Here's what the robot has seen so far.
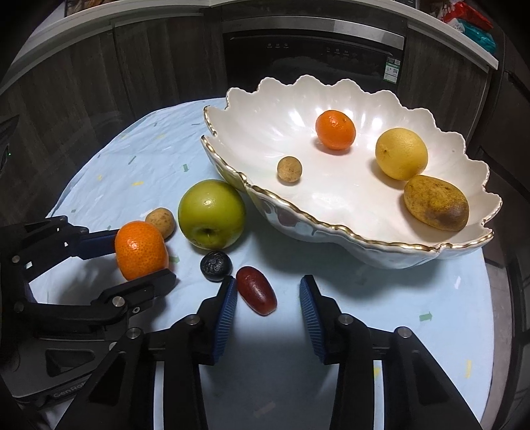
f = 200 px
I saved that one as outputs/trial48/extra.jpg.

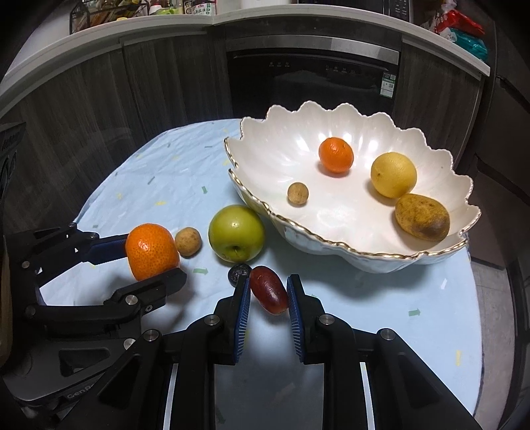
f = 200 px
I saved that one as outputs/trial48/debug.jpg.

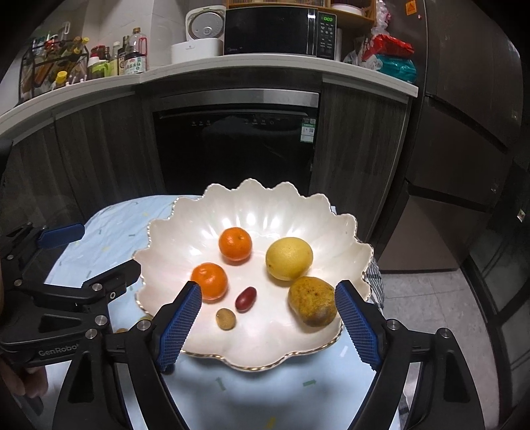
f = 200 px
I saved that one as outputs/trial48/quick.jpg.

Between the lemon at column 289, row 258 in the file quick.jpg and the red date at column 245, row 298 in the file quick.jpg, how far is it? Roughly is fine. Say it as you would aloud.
Seven centimetres
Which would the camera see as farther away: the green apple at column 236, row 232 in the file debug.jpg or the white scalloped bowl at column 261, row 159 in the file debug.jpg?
The white scalloped bowl
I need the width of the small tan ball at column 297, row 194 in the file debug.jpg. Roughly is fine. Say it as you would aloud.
Two centimetres
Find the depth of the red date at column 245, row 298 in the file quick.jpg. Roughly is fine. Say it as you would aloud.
Twenty-two centimetres
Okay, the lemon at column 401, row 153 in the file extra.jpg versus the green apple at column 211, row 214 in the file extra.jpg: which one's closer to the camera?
The green apple
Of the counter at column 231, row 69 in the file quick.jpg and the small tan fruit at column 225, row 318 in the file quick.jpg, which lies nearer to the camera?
The small tan fruit
